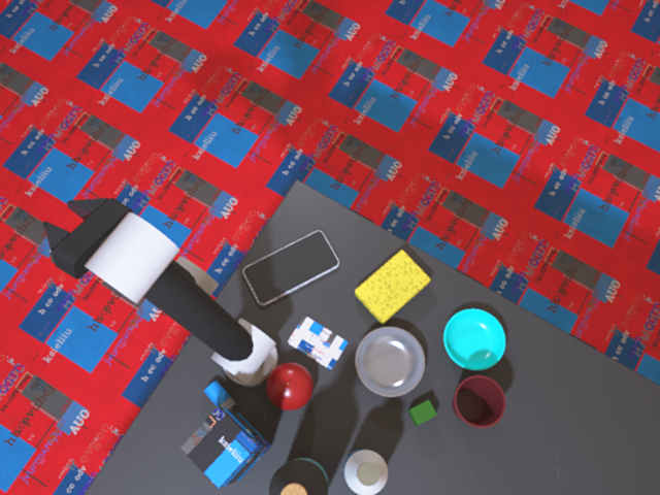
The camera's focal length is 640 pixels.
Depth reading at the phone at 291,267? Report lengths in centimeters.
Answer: 108.9
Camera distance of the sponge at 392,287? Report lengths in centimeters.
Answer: 105.7
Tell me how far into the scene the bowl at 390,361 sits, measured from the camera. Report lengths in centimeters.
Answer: 104.6
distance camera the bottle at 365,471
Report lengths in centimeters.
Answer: 83.9
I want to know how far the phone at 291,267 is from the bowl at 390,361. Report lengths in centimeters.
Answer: 22.9
